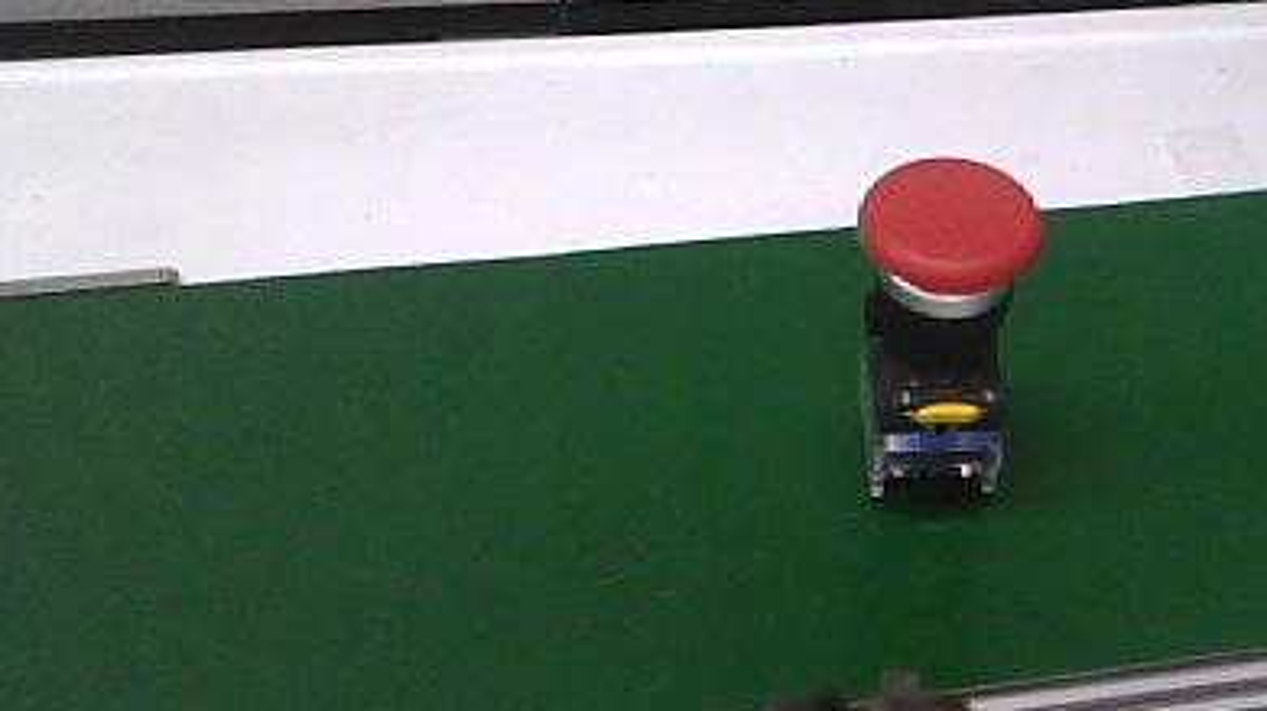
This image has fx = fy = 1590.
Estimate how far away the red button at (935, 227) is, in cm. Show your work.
True size ≈ 3.7 cm
Endpoints: (859, 227), (1044, 227)
Size in the image = 1044 - 859 = 185 px
Distance from the camera = focal length · true size / size in the image = 1590 · 3.7 / 185 = 31.8 cm
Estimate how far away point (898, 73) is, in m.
0.59
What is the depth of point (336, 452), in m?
0.37
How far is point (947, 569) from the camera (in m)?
0.35
